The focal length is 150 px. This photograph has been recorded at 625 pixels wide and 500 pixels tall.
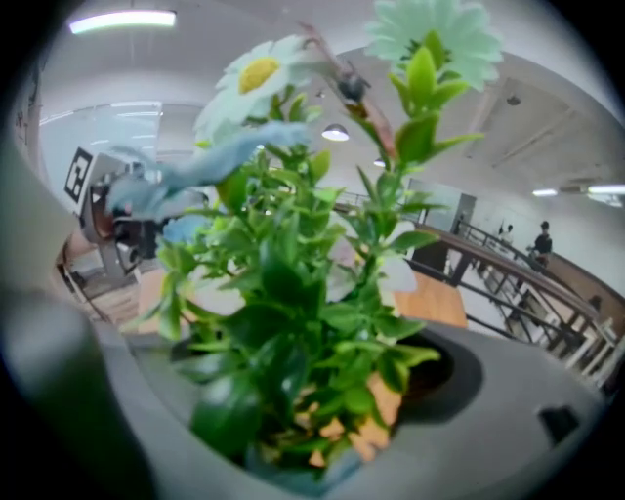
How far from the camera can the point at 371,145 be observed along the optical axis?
509.9 centimetres

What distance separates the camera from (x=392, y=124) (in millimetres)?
3665

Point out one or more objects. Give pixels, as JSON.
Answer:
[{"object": "flowers", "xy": [304, 283]}]

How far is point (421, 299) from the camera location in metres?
0.48

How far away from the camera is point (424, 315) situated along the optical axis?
40.0 centimetres

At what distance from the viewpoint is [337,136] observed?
256.4 centimetres
